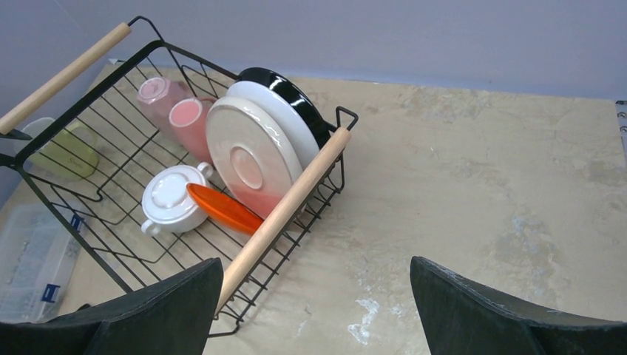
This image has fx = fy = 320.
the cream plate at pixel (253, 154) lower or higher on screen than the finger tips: higher
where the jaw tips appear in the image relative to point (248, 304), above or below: above
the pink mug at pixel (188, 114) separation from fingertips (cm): 44.4
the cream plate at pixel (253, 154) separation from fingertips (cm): 32.1
